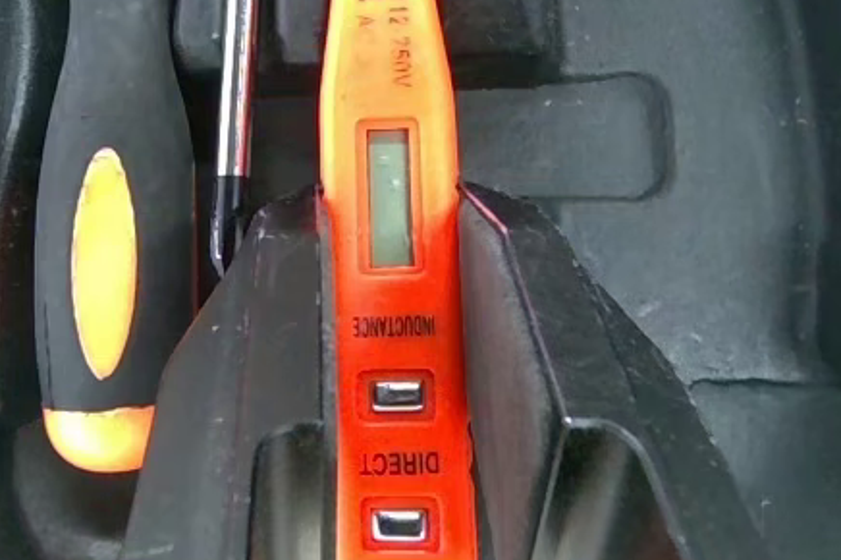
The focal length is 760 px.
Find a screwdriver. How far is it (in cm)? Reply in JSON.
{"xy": [407, 526], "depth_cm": 8.7}
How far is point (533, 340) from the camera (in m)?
0.066
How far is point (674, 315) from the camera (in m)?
0.108
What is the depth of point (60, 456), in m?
0.112
